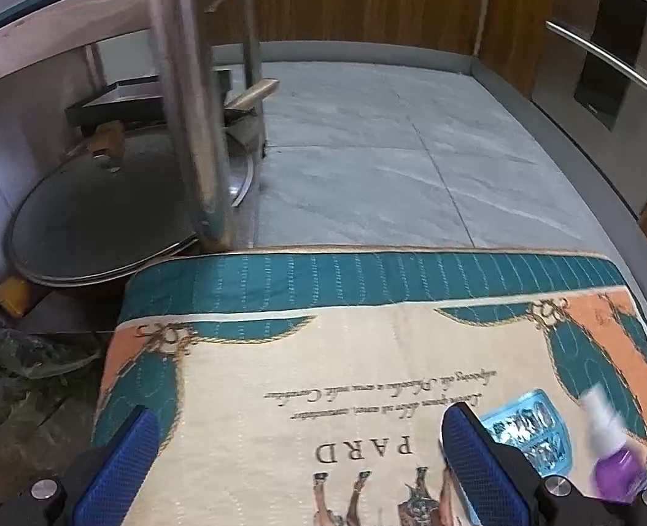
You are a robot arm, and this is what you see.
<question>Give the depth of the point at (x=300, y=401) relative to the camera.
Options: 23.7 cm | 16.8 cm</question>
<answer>23.7 cm</answer>
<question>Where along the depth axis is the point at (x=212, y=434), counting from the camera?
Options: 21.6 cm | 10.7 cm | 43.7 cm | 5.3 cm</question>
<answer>21.6 cm</answer>
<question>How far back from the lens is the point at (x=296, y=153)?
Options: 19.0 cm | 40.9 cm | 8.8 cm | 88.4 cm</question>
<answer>88.4 cm</answer>
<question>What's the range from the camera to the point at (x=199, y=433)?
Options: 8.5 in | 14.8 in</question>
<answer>8.5 in</answer>
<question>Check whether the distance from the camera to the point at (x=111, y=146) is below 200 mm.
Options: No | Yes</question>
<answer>No</answer>
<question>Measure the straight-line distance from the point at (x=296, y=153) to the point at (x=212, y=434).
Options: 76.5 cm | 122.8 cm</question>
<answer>76.5 cm</answer>
